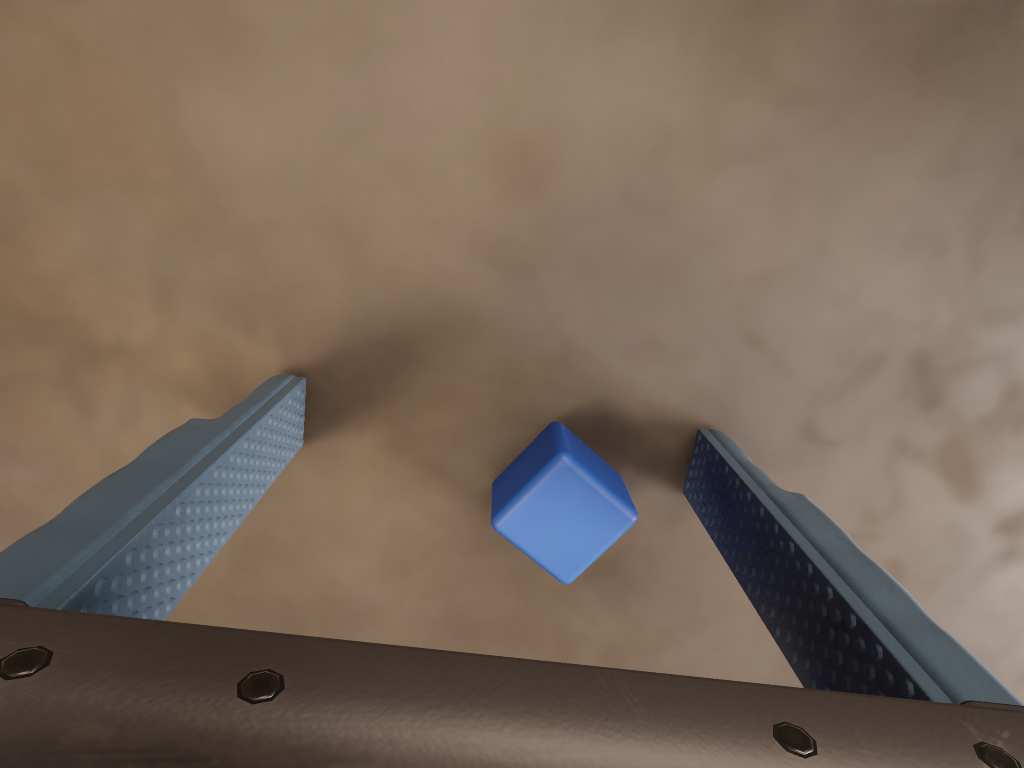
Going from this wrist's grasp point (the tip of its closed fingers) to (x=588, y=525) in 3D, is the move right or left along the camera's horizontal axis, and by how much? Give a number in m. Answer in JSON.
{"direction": "right", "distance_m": 0.026}

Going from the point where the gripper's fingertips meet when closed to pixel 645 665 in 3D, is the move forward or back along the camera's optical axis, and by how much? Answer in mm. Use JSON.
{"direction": "forward", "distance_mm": 28}

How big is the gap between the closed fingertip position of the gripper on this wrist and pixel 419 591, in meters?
0.066

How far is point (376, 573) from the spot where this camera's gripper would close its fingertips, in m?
0.068

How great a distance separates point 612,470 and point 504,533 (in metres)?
0.044

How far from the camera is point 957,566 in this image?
8.89 inches

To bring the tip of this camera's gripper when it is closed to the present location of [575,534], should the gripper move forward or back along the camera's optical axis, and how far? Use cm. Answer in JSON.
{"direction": "back", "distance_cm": 2.3}

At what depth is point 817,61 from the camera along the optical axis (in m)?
0.177

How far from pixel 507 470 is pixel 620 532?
42 mm

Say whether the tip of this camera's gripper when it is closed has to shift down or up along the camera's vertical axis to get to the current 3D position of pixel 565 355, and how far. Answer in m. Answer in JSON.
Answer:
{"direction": "up", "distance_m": 0.027}

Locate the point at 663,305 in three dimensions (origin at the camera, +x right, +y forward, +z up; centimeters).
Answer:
(4.8, 19.6, 2.5)

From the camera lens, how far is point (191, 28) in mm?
171

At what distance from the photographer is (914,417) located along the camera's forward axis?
8.21 inches

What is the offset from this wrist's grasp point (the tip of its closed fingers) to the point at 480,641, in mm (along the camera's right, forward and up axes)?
(-8, 23, -78)

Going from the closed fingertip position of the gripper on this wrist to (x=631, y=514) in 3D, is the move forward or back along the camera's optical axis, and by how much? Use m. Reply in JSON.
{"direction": "back", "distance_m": 0.024}

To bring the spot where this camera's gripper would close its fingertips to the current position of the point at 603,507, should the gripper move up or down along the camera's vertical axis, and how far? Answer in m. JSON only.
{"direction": "down", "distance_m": 0.019}

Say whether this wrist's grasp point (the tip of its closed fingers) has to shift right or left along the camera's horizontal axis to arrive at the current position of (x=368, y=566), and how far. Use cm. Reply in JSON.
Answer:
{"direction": "left", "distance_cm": 4.7}

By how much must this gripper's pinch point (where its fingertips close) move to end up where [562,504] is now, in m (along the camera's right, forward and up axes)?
(0.018, -0.026, -0.018)

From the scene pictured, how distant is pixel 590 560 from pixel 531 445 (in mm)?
40

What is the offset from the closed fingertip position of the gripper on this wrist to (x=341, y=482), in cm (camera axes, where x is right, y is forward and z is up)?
(-5.4, 0.4, -1.6)
